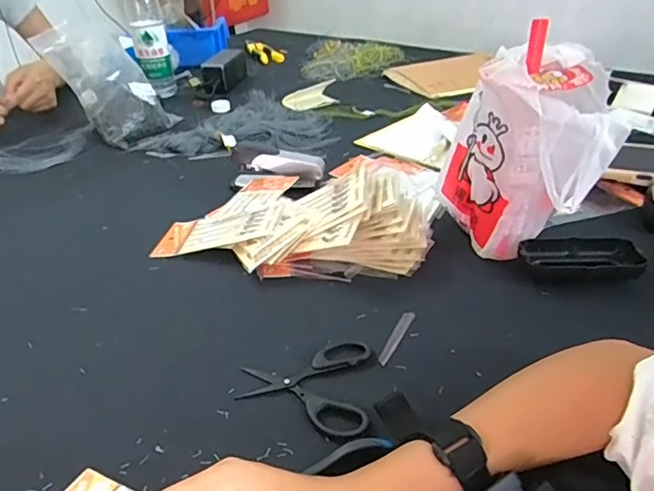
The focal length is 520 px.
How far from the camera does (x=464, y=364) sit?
415mm

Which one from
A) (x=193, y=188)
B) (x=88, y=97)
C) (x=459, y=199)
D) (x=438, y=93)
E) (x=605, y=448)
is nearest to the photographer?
(x=605, y=448)

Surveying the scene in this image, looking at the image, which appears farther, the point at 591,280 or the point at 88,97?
the point at 88,97

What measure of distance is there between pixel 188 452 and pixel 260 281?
0.204 meters

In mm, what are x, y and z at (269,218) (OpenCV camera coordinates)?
(-61, -27, 563)

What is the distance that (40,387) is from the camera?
40.4cm

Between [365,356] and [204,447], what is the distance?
0.471 feet

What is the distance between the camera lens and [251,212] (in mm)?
591

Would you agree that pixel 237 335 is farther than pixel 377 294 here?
No

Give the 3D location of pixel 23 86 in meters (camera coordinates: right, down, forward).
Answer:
(-0.510, -0.262, 0.912)

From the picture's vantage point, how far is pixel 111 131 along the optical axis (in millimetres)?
830

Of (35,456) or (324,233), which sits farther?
(324,233)

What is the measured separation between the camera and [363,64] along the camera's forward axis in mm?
1131

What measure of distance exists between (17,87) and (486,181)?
0.815 meters

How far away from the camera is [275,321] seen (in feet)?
1.524

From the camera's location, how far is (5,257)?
0.563m

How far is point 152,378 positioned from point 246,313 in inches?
4.01

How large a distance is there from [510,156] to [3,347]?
47.3 centimetres

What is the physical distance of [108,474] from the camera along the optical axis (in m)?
0.337

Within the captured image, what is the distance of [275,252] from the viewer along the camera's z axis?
1.712 feet

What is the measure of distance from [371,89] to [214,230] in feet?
2.016

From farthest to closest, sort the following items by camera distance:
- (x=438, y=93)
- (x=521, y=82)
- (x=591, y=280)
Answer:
1. (x=438, y=93)
2. (x=591, y=280)
3. (x=521, y=82)

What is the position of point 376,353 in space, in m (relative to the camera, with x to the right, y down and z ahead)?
(0.041, 0.090, 0.425)
